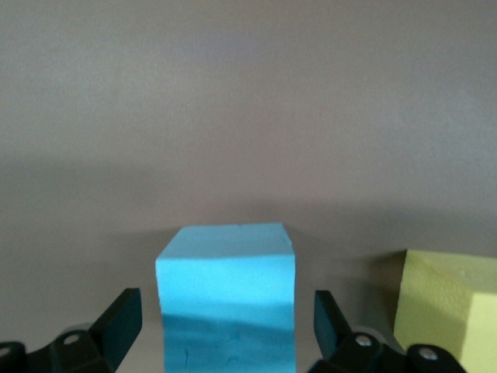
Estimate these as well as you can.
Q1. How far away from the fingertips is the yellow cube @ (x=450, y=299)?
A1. ~11.2 centimetres

